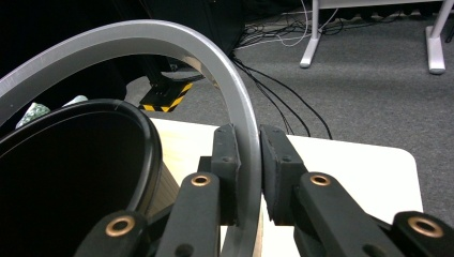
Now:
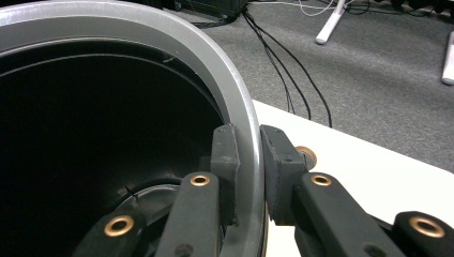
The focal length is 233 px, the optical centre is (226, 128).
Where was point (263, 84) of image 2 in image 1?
[260, 115]
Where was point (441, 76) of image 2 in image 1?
[428, 68]
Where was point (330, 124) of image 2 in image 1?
[330, 137]
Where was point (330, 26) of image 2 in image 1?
[310, 50]
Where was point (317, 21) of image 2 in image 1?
[298, 49]
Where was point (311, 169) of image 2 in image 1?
hidden
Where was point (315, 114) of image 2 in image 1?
[313, 130]
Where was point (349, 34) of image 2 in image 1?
[330, 53]
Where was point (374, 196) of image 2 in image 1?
hidden
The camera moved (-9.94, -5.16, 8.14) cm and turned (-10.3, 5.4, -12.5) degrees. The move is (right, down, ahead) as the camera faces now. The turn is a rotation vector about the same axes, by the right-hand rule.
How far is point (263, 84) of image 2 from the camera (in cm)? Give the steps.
Same point in image 1: (260, 115)
Lens distortion: small
Without the rotation = (260, 115) rotated by (10.3, -5.4, 12.5) degrees = (245, 78)
Disparity in x = 245 - 263 = -18 px
Pixels from centre = 245 - 226 = 19 px
Depth = (focal length * move right - pixels from centre * move ahead) / disparity = (233 * (-9.94) - 19 * 8.14) / (-18) = (-2316.02 - 154.66) / (-18) = -2470.68 / (-18) = 137.3 cm
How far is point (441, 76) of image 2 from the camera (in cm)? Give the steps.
Same point in image 1: (428, 68)
Lens distortion: small
Without the rotation = (428, 68) rotated by (10.3, -5.4, 12.5) degrees = (412, 70)
Disparity in x = 412 - 441 = -29 px
Pixels from centre = 412 - 226 = 186 px
Depth = (focal length * move right - pixels from centre * move ahead) / disparity = (233 * (-9.94) - 186 * 8.14) / (-29) = (-2316.02 - 1514.04) / (-29) = -3830.06 / (-29) = 132.1 cm
